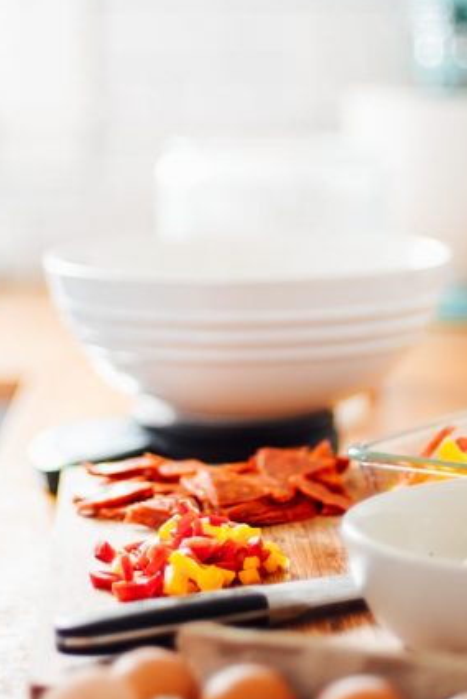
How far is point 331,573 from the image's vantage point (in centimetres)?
117

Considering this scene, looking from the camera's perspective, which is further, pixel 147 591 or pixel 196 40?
pixel 196 40

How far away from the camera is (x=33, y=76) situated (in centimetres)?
242

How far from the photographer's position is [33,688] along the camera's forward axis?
846 millimetres

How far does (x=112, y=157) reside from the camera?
2.46 m

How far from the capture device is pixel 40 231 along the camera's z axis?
8.12 feet

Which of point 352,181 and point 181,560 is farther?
point 352,181

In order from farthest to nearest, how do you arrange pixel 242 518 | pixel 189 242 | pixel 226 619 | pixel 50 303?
1. pixel 50 303
2. pixel 189 242
3. pixel 242 518
4. pixel 226 619

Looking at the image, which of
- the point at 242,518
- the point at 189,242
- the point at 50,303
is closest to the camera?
the point at 242,518

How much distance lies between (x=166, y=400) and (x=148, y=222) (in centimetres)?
104

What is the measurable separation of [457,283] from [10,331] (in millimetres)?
526

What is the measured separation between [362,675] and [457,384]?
1.00 m

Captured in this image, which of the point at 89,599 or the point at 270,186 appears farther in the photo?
the point at 270,186

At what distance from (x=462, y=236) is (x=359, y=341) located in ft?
2.35

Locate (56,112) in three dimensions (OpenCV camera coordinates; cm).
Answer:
(-24, -32, 243)

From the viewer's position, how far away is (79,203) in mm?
2467

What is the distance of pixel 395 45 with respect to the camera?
2426mm

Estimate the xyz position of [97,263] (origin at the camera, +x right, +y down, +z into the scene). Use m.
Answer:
(-0.12, -0.08, 1.61)

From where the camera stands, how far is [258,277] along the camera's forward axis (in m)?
1.55

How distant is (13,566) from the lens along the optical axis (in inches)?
47.5

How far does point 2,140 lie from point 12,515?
1178mm

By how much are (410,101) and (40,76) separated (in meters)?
0.57

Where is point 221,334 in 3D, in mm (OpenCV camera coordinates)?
(-9, -11, 1384)
